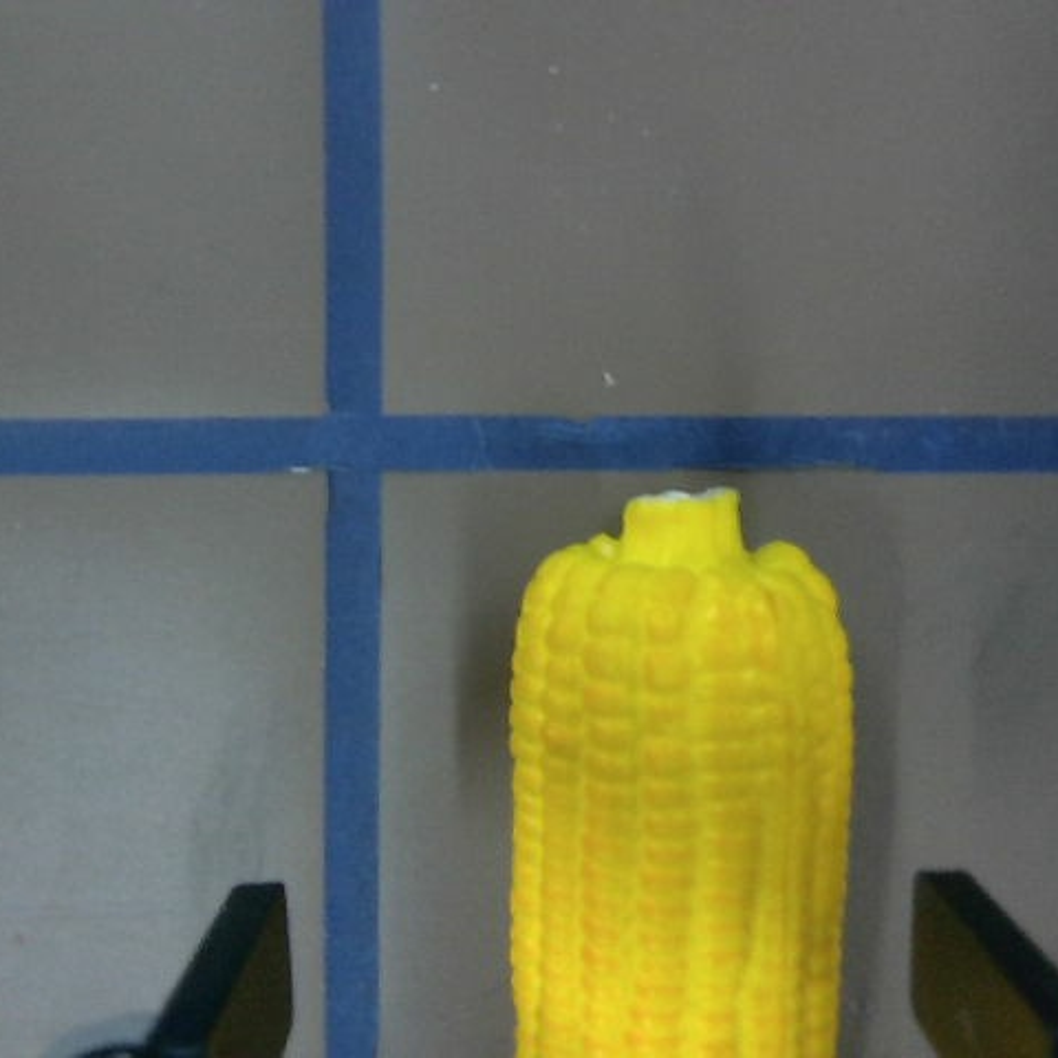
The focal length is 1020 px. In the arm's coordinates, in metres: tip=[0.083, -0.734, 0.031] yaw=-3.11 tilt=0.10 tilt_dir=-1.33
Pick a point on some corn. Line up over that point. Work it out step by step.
Corn: pixel (682, 710)
Spot straight below the gripper: (594, 901)
Error right in the image ≈ 0.012 m
Error up in the image ≈ 0.034 m
Image right, in the arm's axes = (cos(yaw), sin(yaw)) = (cos(-3.11), sin(-3.11)) = (-1.000, -0.032)
Image up, in the arm's axes = (-sin(yaw), cos(yaw)) = (0.032, -1.000)
Move = error right × image right + error up × image up = 0.012 × (-1.000, -0.032) + 0.034 × (0.032, -1.000) = (-0.011, -0.034) m
Target = tip + move = (0.083, -0.734) + (-0.011, -0.034) = (0.072, -0.768) m
Distance to move = √((-0.011)² + (-0.034)²) = 0.036 m
Lined up before the move (within 0.02 m)? 0.036 ≥ 0.02, so no
